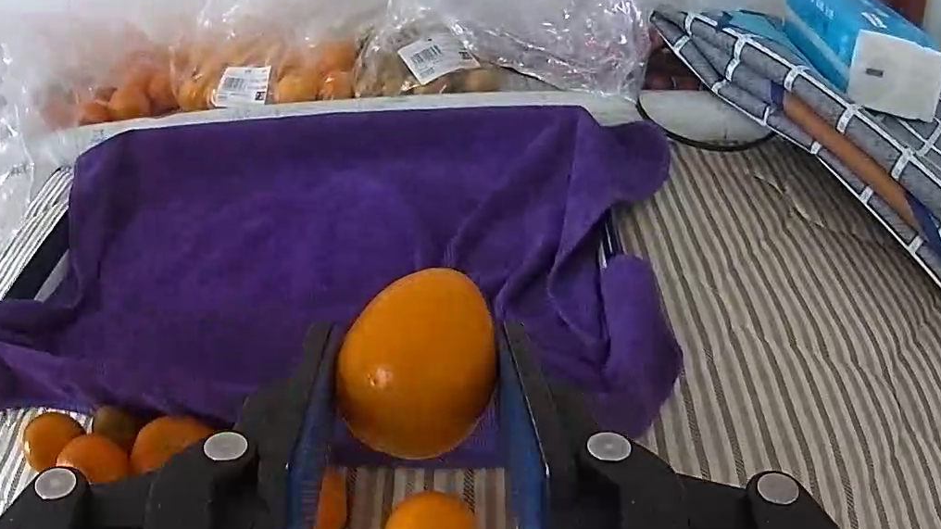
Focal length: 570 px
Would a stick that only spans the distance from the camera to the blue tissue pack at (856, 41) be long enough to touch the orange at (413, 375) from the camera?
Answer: yes
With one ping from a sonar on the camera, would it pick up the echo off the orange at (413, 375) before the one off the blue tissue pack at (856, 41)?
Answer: yes
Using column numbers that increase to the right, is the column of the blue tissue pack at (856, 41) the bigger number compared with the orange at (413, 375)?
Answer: yes
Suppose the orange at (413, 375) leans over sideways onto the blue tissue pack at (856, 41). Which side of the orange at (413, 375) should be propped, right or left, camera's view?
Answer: right
